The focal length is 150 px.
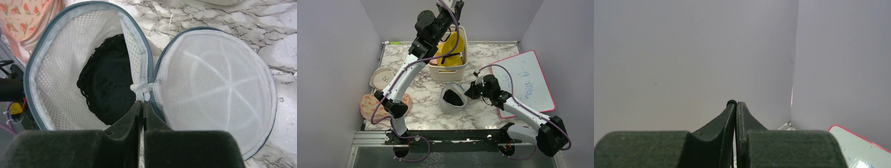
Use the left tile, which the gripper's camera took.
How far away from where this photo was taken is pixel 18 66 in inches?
17.90

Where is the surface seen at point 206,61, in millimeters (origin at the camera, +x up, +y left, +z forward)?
(29, -69, 184)

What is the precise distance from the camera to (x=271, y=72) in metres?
0.20

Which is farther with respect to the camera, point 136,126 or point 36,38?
point 36,38

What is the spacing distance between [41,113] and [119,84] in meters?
0.10

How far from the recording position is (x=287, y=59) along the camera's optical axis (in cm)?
19.1

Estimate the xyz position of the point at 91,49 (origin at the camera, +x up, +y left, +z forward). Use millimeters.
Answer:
(51, 83, 219)

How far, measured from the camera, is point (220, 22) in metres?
0.23

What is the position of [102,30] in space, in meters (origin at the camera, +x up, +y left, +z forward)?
(0.072, 0.063, 0.202)

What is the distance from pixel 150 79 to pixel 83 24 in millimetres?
112

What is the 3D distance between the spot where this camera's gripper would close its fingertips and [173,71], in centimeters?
5.1

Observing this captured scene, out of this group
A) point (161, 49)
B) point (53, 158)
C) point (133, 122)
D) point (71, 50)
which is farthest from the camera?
point (161, 49)

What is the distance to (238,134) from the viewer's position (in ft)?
0.60

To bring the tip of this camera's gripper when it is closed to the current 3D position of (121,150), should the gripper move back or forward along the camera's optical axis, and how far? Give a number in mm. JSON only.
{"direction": "back", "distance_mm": 101}

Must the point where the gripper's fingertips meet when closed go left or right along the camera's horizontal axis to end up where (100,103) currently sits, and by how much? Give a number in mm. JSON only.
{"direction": "left", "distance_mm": 68}

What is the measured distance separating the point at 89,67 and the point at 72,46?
4.0cm

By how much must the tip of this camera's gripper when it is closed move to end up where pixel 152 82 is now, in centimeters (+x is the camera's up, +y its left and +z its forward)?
(2.1, -0.9, 0.2)

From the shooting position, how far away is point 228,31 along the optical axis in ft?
0.73

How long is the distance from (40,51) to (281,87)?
0.30 m

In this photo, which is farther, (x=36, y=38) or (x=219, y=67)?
(x=36, y=38)

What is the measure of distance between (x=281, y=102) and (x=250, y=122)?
0.05 metres

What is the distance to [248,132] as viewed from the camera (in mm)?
185

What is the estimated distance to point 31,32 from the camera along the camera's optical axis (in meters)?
0.39

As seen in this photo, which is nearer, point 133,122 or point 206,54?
point 133,122

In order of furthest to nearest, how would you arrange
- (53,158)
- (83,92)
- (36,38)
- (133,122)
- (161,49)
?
(36,38) → (161,49) → (83,92) → (133,122) → (53,158)

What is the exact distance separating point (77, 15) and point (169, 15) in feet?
0.50

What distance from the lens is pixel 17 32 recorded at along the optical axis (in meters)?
0.41
